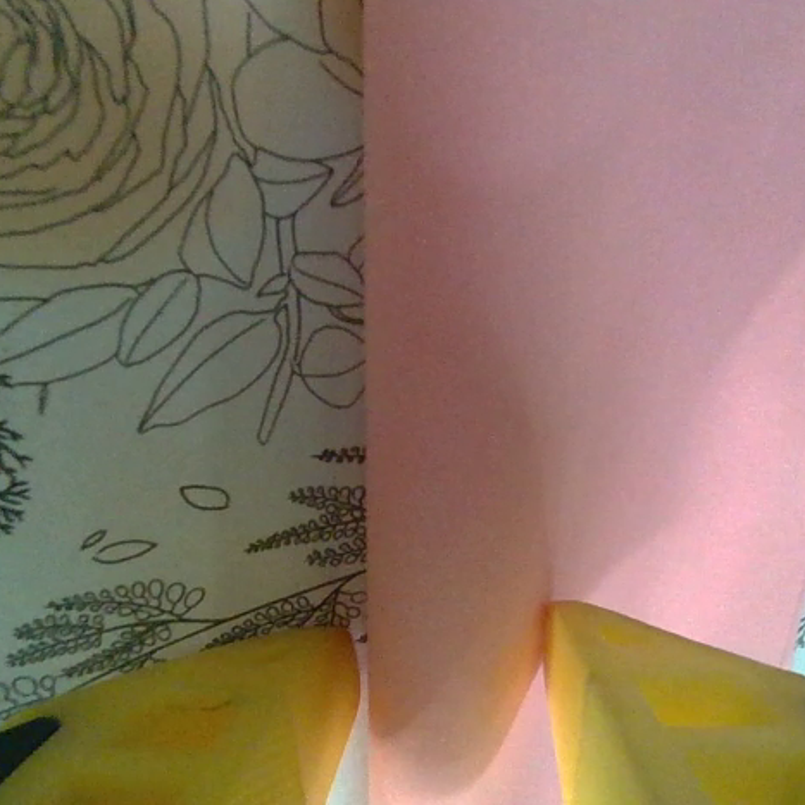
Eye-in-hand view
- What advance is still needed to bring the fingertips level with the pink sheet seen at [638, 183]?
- about 0.014 m
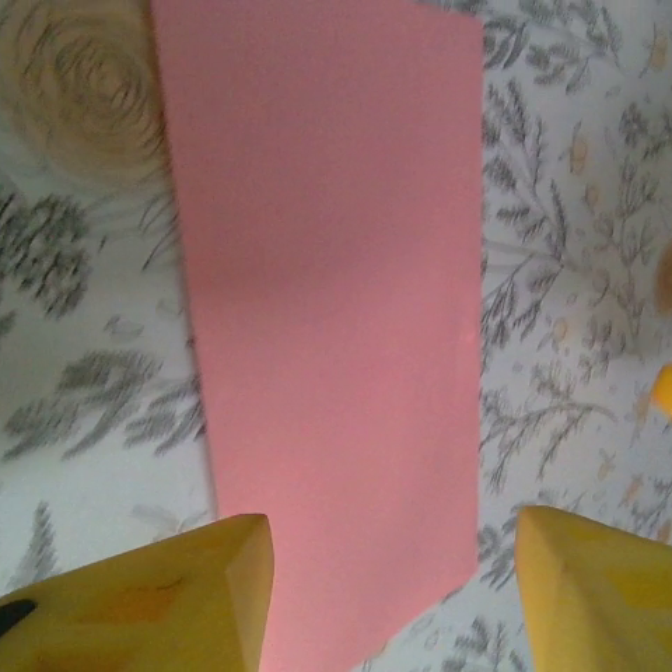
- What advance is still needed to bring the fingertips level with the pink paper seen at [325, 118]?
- about 0.077 m
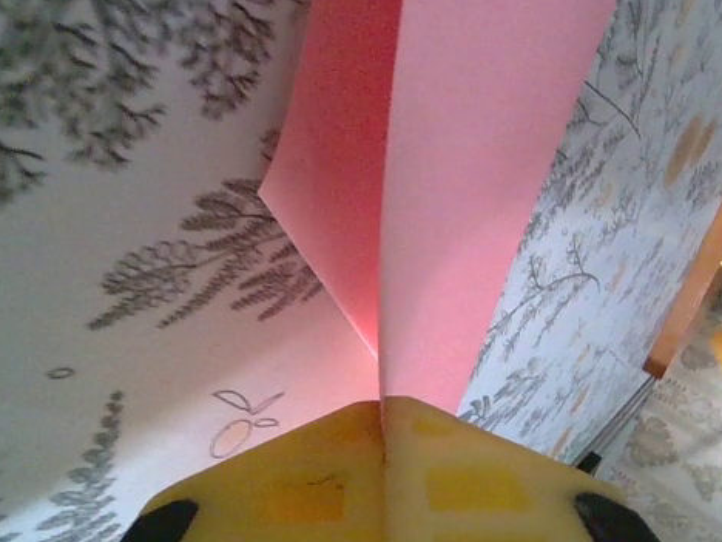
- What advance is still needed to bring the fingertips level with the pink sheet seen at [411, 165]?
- about 0.029 m
